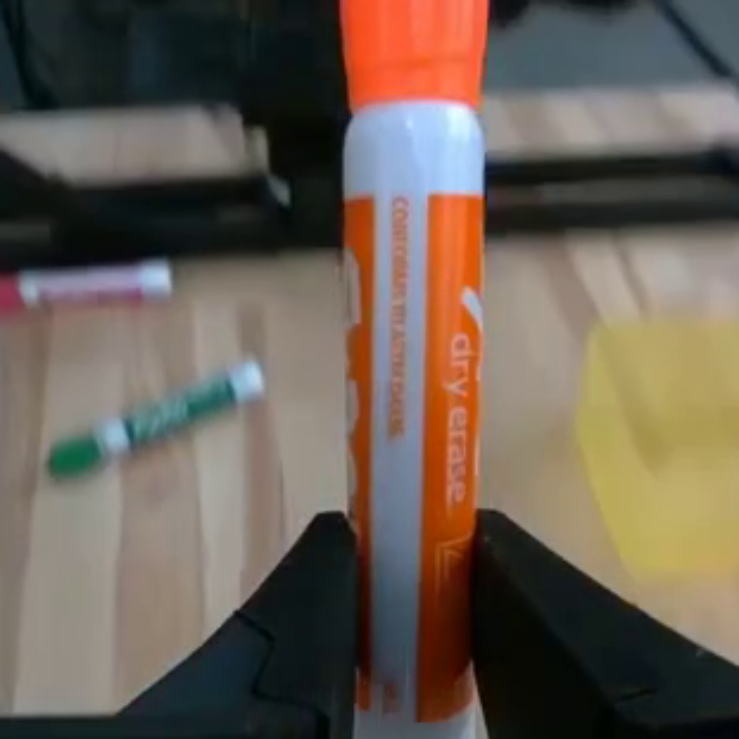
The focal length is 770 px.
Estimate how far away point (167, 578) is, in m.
0.381
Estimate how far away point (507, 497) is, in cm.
41.9
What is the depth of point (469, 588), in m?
0.102
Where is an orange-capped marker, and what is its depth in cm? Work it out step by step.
Position in the image: (412, 357)
Opposite edges: (350, 421), (478, 421)
Size in pixels = 478 − 350 = 128 px
Actual size ≈ 1.6 cm
Depth = focal length × actual size / size in pixels = 770 × 1.6 / 128 = 9.6 cm
